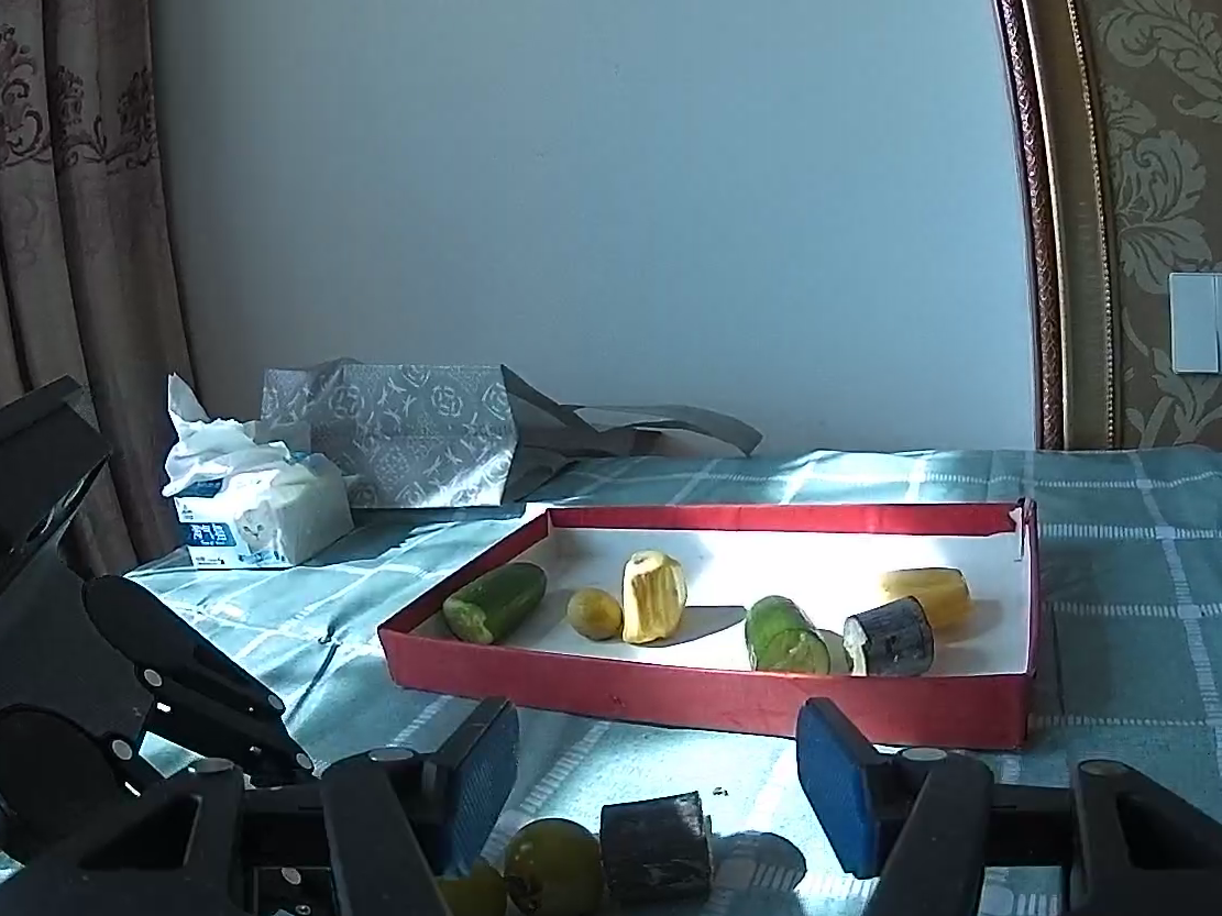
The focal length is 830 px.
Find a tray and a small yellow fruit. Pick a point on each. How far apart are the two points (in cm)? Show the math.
Tray: at (827, 556), depth: about 47.0 cm
Small yellow fruit: at (656, 592), depth: about 41.8 cm
Gap in the image plane: about 10.0 cm
Depth gap = 47.0 - 41.8 = 5.2 cm
Distance = sqrt(gap in the image plane^2 + depth gap^2) = sqrt(10.0^2 + 5.2^2) = 11.3 cm
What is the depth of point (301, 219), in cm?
105.0
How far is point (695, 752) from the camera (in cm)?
33.3
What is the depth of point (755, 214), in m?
0.809
